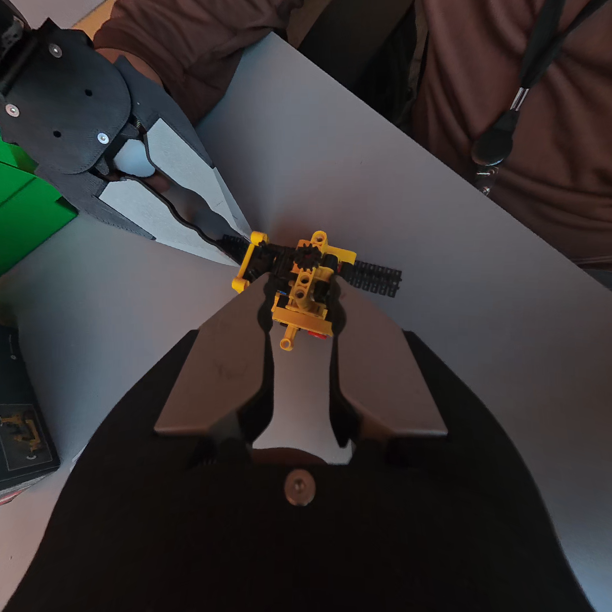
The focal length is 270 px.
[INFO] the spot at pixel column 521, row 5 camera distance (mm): 193
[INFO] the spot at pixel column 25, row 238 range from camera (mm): 257
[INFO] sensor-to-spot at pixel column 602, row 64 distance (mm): 183
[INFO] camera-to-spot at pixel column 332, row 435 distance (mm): 185
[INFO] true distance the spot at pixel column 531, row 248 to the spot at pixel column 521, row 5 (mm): 181
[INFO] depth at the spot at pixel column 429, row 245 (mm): 202
